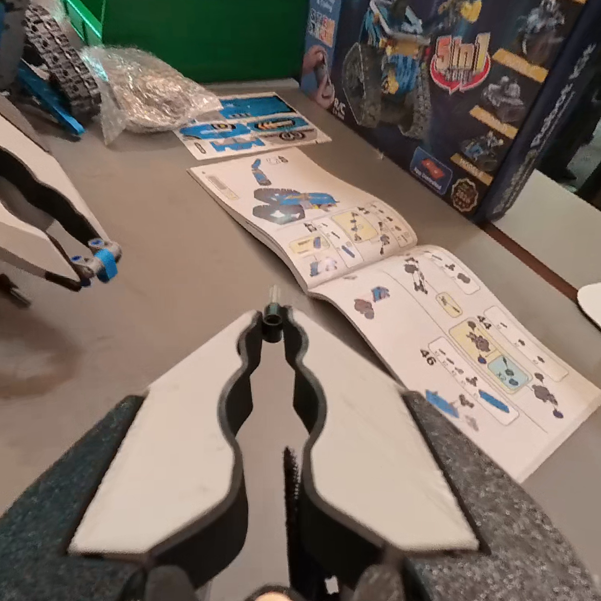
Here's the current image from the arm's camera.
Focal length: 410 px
Operator: Please verify whether the lens is less than 11 cm from pixel [151, 547]. Yes or no?
Robot: yes
Operator: How far into the scene is the open booklet near [398, 305], counting from the camera? Answer in a sentence.
Robot: It's 30.4 cm away.
Operator: What margin of depth does pixel [186, 174] have over pixel [129, 522]? Tell me briefly.
Robot: 34.1 cm, approximately.
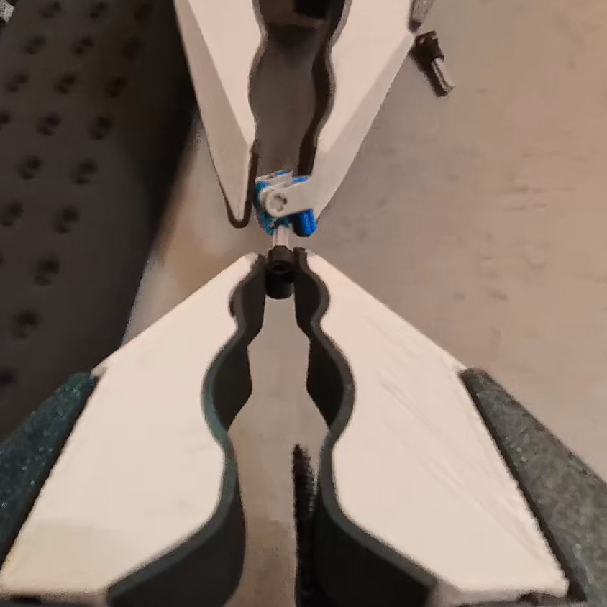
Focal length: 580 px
Operator: Please verify whether the lens is less than 60 cm from the loose black pin near [434, 68]. Yes or no?
Robot: yes
Operator: How far into the scene is pixel [419, 316], counting from the camera? Answer in a sentence.
Robot: It's 20.2 cm away.
Operator: What margin of depth does pixel [113, 265] have over pixel [519, 508]? Tell me briefly.
Robot: 13.8 cm, approximately.
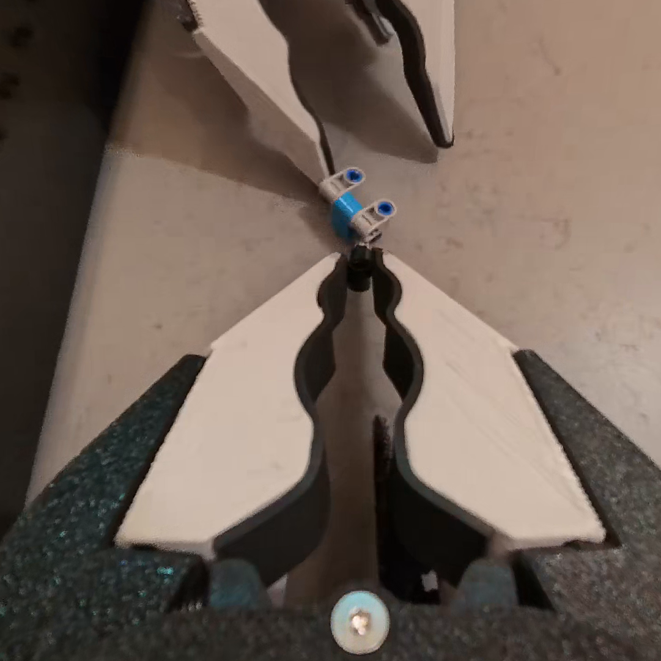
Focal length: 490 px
Operator: Please verify whether the lens is less than 7.4 cm from pixel [655, 445]. Yes or no?
Robot: no
Operator: How far into the scene is the black pin near [358, 272], counting from the camera? Answer in a sentence.
Robot: It's 14.8 cm away.
Operator: What margin of depth does pixel [435, 378] have over pixel [215, 542]? Tell me briefly.
Robot: 2.3 cm, approximately.
